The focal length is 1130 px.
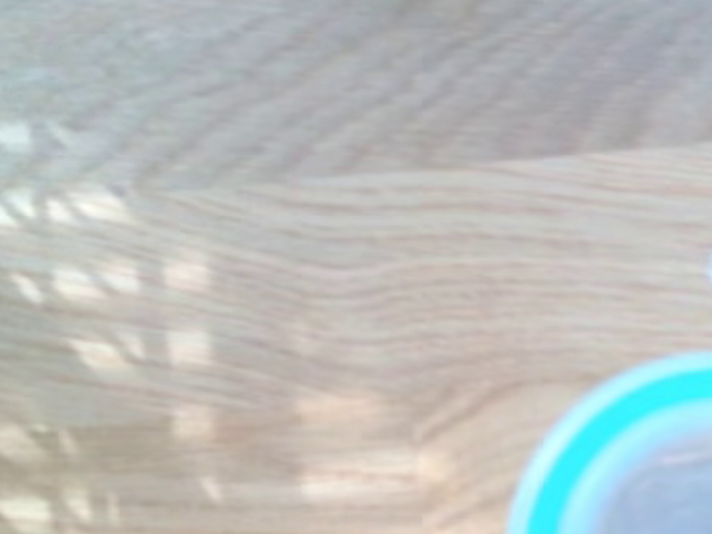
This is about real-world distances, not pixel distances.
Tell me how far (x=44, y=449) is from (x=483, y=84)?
0.414 ft

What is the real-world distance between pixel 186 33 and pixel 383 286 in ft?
0.233

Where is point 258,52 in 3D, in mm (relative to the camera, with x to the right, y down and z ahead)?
(-22, -48, 255)

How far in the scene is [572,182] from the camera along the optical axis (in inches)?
10.03

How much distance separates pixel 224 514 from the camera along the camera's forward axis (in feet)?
0.839

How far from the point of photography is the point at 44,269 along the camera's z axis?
255 mm

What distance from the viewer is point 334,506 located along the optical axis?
10.06 inches

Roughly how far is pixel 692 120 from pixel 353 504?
11.6 centimetres

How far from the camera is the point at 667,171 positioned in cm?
25.5

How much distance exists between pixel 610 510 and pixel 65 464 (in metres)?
0.121

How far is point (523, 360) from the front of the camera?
0.255m

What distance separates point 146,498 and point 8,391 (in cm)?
3.8

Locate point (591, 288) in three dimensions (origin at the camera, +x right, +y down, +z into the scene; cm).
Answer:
(5.4, 0.5, 25.5)

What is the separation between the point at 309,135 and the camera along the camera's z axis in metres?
0.255

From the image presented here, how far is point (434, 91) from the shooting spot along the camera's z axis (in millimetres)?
255

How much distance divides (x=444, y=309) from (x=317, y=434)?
0.040 meters

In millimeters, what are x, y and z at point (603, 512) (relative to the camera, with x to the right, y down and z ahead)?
(56, 55, 254)

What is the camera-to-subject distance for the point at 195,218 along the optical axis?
25.5 centimetres
